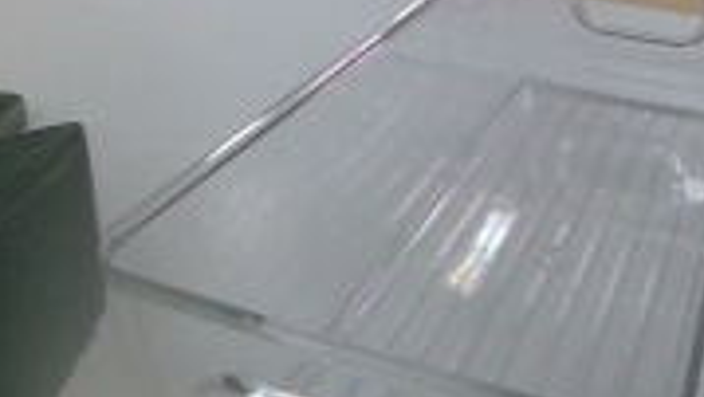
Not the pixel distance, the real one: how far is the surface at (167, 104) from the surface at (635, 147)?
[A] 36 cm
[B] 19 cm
[B] 19 cm
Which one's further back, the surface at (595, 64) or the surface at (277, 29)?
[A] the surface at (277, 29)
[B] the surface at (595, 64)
[A] the surface at (277, 29)
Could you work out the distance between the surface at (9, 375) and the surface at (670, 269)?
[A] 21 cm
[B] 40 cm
[A] 21 cm
